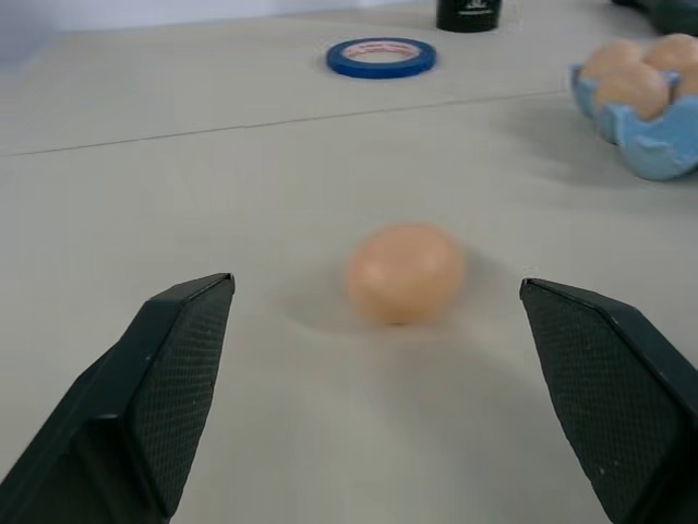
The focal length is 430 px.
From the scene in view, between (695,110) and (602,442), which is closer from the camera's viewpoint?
(602,442)

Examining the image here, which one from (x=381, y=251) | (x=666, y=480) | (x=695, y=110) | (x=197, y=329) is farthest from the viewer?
(x=695, y=110)

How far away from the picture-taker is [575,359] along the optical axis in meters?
0.080

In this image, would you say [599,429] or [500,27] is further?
[500,27]

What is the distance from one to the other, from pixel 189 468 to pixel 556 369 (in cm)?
7.3

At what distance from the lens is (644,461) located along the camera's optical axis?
0.062m

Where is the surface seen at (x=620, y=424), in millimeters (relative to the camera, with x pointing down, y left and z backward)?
(26, -43, -67)

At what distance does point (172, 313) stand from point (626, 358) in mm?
73

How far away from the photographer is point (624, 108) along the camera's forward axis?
0.829 feet

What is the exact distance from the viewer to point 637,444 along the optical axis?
0.063 metres

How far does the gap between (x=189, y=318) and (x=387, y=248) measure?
3.74 inches

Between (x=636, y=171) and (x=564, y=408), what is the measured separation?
0.761 feet

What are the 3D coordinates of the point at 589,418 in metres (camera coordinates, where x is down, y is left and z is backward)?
(0.028, -0.042, -0.075)

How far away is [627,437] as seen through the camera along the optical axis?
6.5cm

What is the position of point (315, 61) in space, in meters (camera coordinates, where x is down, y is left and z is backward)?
(-0.223, 0.036, -0.474)

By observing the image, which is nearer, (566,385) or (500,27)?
(566,385)

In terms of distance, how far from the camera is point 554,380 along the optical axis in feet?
0.290

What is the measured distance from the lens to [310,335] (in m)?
0.160

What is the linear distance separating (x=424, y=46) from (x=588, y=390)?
470 millimetres

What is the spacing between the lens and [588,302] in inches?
3.03

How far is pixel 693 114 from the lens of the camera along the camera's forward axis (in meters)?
0.231

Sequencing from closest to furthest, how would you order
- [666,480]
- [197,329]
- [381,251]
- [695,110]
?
1. [666,480]
2. [197,329]
3. [381,251]
4. [695,110]
